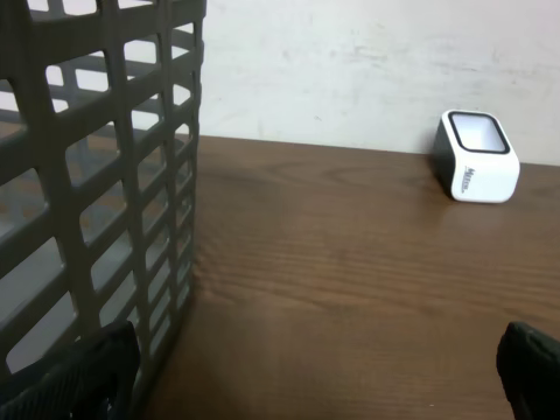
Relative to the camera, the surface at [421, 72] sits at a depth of 20.4 in.
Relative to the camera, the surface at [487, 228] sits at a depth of 16.9 in.
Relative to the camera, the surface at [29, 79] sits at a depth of 3.9 in.
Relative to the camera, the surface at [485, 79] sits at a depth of 20.2 in.
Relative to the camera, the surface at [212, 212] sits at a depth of 16.8 in.
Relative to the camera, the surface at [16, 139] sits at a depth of 3.9 in.
